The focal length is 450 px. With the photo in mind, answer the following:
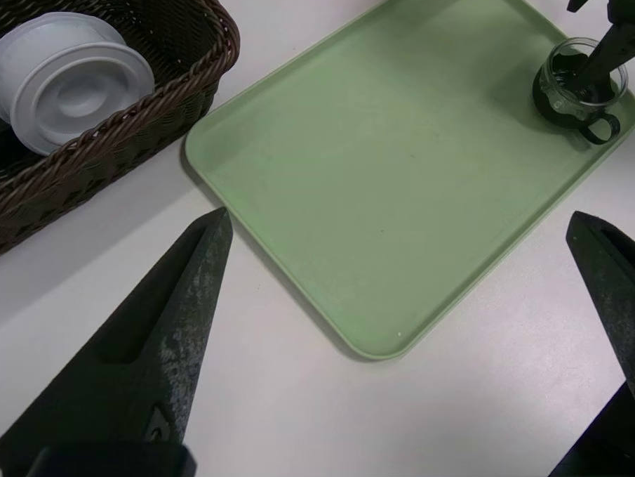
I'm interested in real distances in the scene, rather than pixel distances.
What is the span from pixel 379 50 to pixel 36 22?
0.940 feet

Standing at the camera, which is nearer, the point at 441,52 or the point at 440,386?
the point at 440,386

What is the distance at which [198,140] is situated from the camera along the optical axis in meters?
0.419

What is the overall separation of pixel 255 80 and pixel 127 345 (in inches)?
15.85

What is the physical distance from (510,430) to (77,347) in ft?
1.119

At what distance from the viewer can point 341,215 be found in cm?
39.5

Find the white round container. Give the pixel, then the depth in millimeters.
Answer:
(67, 74), 324 millimeters

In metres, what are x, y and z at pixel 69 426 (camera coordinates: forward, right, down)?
(0.067, -0.035, 0.026)

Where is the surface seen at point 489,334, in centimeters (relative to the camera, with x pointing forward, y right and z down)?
(36.0, 14.2, 7.9)

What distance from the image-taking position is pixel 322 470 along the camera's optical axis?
332 millimetres

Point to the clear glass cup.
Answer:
[579, 88]

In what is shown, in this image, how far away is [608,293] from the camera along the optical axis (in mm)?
97

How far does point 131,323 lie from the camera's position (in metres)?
0.086

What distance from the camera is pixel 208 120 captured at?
42.1cm

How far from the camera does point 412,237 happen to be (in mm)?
387

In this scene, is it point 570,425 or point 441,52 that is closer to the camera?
point 570,425

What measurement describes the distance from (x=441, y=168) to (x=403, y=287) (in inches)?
4.69

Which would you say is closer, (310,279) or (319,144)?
(310,279)

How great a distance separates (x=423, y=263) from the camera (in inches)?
14.93
